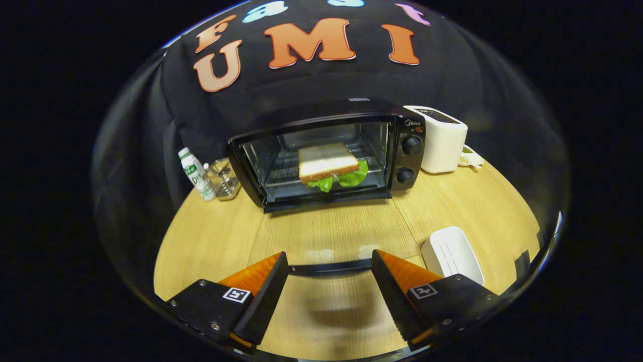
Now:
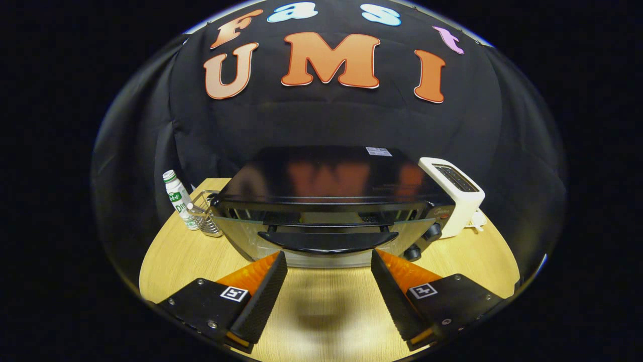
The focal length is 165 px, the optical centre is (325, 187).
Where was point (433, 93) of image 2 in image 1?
[408, 57]
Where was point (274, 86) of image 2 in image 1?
[264, 70]
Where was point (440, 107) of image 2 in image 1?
[418, 68]
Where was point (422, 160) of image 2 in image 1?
[405, 106]
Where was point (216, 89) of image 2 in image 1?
[211, 83]
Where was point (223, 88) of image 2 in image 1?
[217, 81]
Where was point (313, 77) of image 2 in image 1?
[297, 58]
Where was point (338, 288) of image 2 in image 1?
[345, 220]
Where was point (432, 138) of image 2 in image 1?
[417, 95]
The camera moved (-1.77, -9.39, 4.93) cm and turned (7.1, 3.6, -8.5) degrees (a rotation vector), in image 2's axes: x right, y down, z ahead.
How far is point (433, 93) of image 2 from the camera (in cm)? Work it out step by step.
In image 1: (408, 57)
Lens distortion: too large to triangulate
Depth by eye ≈ 43.9 cm
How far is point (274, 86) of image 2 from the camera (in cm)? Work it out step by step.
In image 1: (264, 70)
Lens distortion: too large to triangulate
Depth by eye ≈ 45.7 cm
